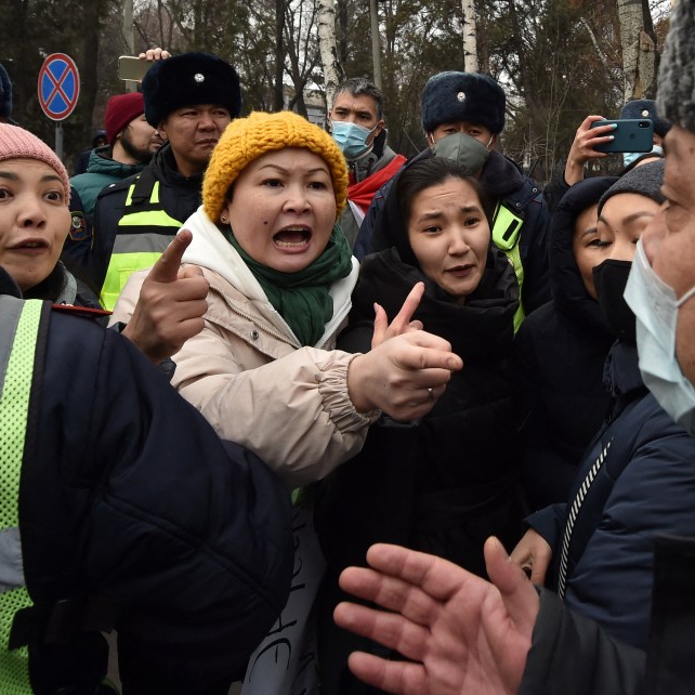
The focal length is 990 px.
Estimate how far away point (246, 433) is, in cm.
130.1
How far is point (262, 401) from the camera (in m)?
1.317
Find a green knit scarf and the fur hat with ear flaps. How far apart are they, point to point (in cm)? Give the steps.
Green knit scarf: at (303, 286), depth ≈ 166.2 cm
Fur hat with ear flaps: at (188, 86), depth ≈ 260.3 cm
Offset in the image plane ≈ 70.8 cm
Depth offset = 260.3 − 166.2 = 94.1 cm
Total distance = √(offset in the image plane² + depth offset²) = √(70.8² + 94.1²) = 117.8 cm
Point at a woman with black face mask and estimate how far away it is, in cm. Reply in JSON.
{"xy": [628, 451], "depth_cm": 123.3}
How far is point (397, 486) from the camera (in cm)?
150.9
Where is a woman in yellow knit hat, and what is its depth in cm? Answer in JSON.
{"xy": [291, 309], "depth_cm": 161.1}
